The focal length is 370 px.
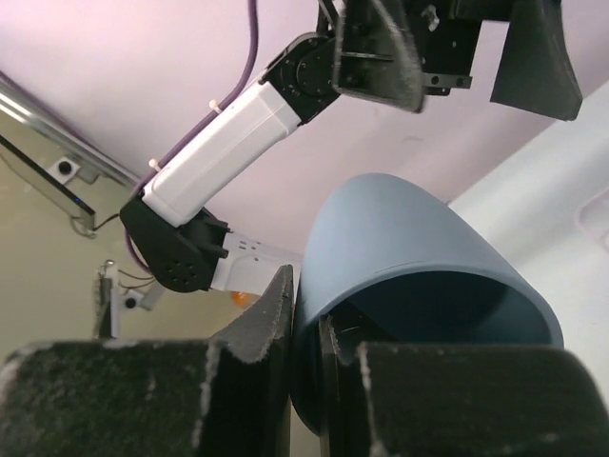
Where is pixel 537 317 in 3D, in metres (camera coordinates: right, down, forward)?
(0.069, 0.027, 0.110)

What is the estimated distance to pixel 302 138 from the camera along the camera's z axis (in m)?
0.69

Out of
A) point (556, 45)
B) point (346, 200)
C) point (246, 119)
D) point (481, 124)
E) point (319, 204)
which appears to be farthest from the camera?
point (319, 204)

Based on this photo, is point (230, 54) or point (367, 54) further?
point (230, 54)

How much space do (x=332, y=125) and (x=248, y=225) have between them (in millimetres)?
279

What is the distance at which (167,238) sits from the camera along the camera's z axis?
390 millimetres

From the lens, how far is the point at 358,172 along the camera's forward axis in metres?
0.72

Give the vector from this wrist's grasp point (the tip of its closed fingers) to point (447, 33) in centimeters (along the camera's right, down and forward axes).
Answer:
(9.9, -14.9, 10.5)

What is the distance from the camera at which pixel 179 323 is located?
0.89 meters

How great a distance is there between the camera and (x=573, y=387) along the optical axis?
33 millimetres

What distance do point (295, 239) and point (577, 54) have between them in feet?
1.95

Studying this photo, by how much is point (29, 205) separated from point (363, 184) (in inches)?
35.97

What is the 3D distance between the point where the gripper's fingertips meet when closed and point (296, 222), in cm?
64.2

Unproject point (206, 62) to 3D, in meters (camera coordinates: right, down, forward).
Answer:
(-0.164, -0.271, 0.617)

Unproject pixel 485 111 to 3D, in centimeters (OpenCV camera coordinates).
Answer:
(31.4, -20.0, 64.5)

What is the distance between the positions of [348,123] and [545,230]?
35.5 cm

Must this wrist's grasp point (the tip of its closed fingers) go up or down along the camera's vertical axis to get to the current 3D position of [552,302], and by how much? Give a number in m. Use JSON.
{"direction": "down", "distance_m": 0.075}

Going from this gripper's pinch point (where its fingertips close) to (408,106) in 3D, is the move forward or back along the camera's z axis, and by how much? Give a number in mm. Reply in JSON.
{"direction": "forward", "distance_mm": 33}

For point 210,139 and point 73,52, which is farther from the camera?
point 73,52

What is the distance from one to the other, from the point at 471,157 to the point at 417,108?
1.919 feet

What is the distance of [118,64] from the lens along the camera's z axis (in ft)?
2.05

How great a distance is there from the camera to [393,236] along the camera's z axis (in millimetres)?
108

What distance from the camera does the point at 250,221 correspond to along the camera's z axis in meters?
0.80

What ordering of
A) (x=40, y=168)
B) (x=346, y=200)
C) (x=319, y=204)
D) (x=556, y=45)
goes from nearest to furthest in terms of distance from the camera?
(x=346, y=200) < (x=556, y=45) < (x=40, y=168) < (x=319, y=204)

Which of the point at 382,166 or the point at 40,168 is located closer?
the point at 40,168

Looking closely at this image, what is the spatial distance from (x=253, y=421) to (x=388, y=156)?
0.69m

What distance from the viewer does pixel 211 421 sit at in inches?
1.21
